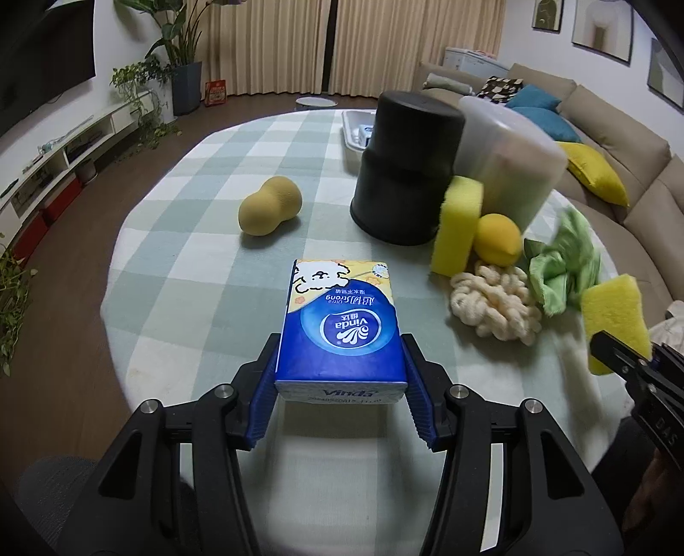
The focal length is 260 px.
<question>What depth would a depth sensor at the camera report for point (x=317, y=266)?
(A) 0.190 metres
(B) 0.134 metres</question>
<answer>(B)</answer>
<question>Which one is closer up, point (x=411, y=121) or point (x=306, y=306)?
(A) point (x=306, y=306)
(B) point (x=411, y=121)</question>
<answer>(A)</answer>
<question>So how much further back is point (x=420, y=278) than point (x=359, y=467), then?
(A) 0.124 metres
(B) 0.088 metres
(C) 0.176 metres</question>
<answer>(B)</answer>
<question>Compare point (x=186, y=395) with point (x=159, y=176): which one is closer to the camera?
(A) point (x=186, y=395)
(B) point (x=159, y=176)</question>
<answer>(A)</answer>
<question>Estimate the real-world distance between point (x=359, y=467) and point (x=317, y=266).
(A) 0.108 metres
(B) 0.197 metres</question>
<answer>(A)</answer>
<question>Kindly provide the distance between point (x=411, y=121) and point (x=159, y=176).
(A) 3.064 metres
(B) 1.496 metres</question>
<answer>(B)</answer>
